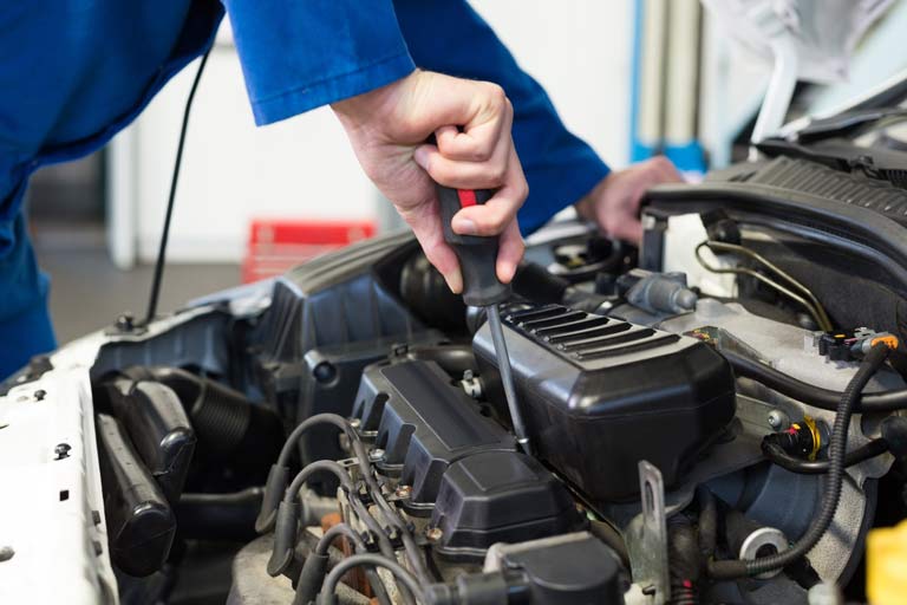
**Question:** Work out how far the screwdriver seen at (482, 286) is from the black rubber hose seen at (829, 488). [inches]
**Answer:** 12.4 inches

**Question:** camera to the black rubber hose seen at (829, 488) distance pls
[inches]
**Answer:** 40.7 inches

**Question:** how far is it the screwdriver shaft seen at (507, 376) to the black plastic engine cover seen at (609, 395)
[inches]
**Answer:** 5.1 inches

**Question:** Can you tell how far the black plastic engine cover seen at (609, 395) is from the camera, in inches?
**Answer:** 40.5 inches

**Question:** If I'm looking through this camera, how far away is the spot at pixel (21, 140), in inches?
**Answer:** 63.7 inches

